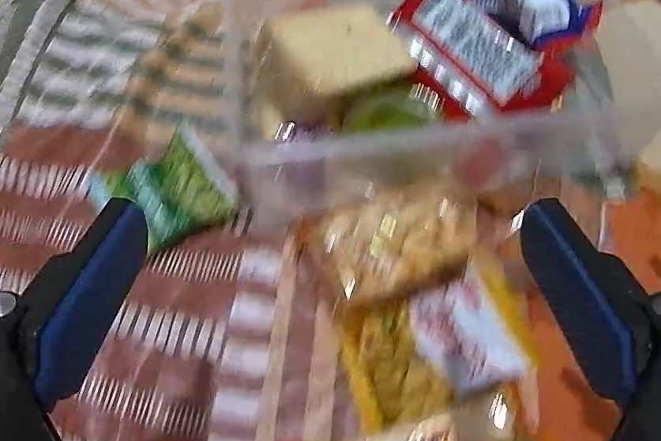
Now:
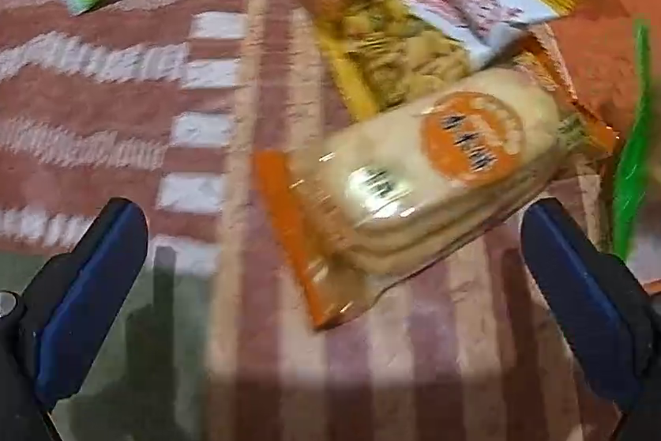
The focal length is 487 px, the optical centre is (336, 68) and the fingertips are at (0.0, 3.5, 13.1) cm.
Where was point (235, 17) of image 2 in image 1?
[267, 307]
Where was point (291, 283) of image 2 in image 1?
out of view
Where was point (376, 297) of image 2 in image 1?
out of view
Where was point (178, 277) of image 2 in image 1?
out of view
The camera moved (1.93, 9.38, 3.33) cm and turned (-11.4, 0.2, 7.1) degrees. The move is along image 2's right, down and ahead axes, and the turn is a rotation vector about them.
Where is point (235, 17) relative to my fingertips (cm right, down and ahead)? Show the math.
In image 1: (267, 307)
Lens distortion: too large to triangulate
Depth ≈ 19.7 cm
Right of the camera = (x - centre x) × depth / focal length = (235 - 336) × 19.7 / 487 = -4.1 cm
Down from the camera = (y - centre y) × depth / focal length = (17 - 68) × 19.7 / 487 = -2.1 cm
From the fingertips = (right, down, depth) - fingertips = (-4.1, -2.1, 19.7) - (0.0, 3.5, 13.1) = (-4.1, -5.6, 6.6) cm
Would closing now pinch that exact spot? no
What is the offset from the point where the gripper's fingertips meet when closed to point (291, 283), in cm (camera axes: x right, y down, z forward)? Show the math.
In image 1: out of view, so can't triangulate
Depth ≈ 13.0 cm
Right of the camera ≈ -1.3 cm
Down from the camera ≈ 6.2 cm
From the fingertips = (right, down, depth) - fingertips = (-1.3, 6.2, 13.0) - (0.0, 3.5, 13.1) = (-1.3, 2.7, -0.1) cm
Would closing now pinch that exact spot? no
